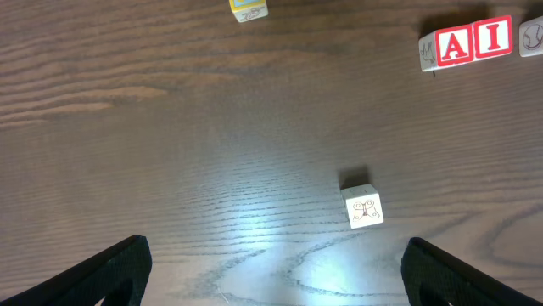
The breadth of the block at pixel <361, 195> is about 3.0 cm.
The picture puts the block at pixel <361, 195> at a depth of 24.7 cm.
